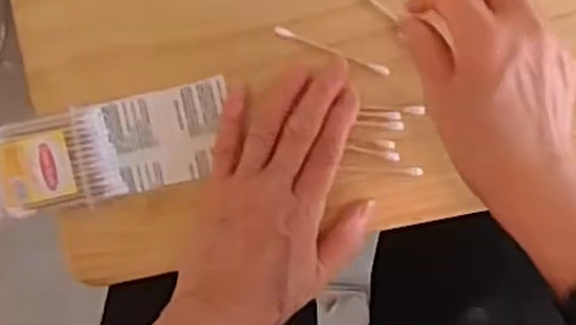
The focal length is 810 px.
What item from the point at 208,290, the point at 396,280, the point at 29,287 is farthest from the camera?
the point at 29,287

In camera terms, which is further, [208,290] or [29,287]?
[29,287]

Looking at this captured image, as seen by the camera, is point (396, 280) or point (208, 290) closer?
point (208, 290)

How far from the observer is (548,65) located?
388 millimetres

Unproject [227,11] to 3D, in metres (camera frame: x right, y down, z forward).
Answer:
(-0.036, -0.089, 0.474)

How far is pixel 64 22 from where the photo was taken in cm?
47.7

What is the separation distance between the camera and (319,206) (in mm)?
456

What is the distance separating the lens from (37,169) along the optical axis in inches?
18.68

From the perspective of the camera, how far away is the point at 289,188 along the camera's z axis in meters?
0.45

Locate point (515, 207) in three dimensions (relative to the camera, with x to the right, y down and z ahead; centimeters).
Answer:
(10.5, 2.1, 38.5)

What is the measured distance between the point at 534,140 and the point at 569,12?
4.77 inches

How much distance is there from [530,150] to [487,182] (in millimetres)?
26

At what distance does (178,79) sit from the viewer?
48.7 cm

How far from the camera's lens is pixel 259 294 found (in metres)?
0.44

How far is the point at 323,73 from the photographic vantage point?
0.47m

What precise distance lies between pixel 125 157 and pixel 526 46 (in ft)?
0.77

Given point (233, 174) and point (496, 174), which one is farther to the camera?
point (233, 174)

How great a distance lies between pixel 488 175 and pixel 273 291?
134 millimetres

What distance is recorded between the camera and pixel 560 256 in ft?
1.22

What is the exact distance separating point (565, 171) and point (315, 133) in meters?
0.14

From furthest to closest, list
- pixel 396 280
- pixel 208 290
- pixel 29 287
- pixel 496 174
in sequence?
pixel 29 287
pixel 396 280
pixel 208 290
pixel 496 174

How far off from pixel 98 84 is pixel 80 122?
1.09 inches

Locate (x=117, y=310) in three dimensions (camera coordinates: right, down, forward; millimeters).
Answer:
(-112, 97, 526)
